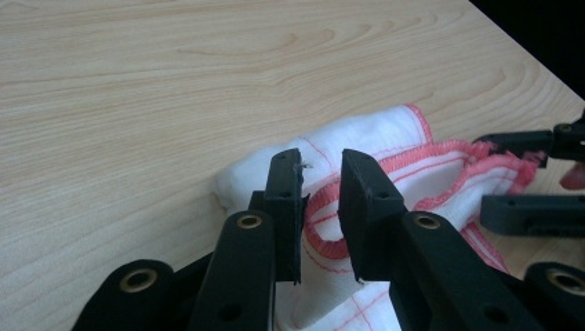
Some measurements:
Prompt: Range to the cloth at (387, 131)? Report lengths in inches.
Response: 6.9 inches

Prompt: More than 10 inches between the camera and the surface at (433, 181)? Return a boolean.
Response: False

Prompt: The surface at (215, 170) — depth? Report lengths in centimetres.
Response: 16.3 centimetres

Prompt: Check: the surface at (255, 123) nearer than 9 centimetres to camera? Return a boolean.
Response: False

